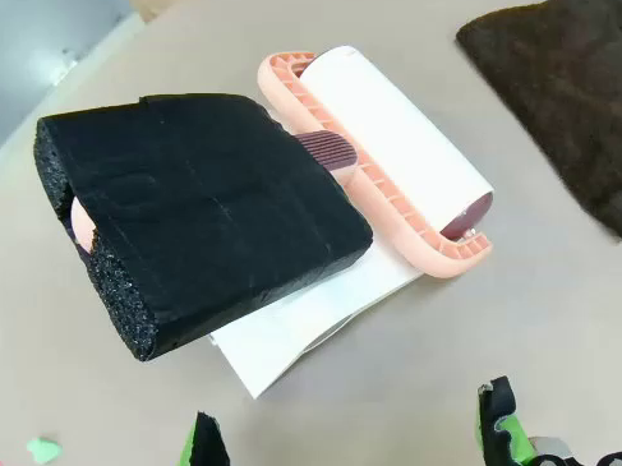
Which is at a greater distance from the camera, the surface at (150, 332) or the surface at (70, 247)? surface at (70, 247)
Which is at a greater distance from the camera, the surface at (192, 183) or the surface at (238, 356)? surface at (238, 356)
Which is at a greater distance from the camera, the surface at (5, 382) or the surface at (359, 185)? surface at (5, 382)
